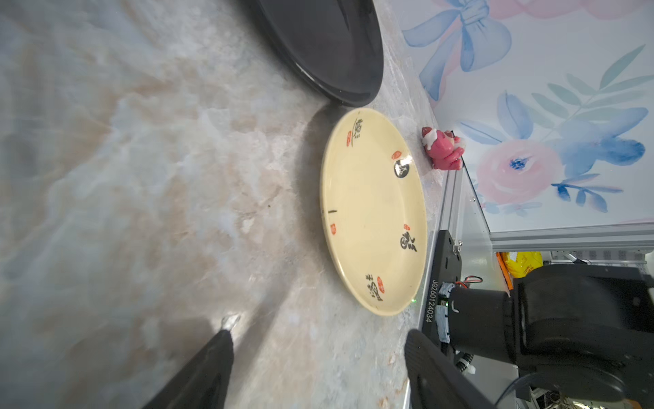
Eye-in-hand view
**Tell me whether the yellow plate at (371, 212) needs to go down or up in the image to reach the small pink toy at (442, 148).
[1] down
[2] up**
2

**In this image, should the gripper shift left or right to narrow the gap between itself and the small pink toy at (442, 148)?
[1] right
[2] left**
1

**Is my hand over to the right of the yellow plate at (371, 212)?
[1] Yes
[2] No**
2

